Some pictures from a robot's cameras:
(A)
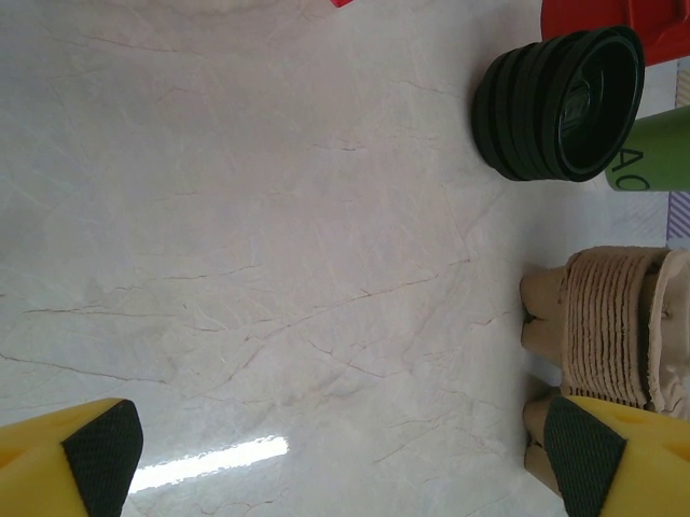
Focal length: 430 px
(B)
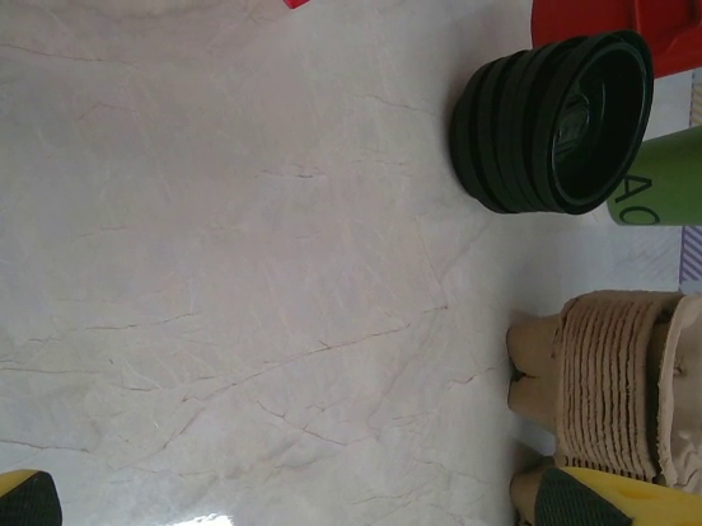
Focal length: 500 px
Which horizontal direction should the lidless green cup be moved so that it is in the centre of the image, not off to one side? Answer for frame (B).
left

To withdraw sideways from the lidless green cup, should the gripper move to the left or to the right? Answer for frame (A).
left

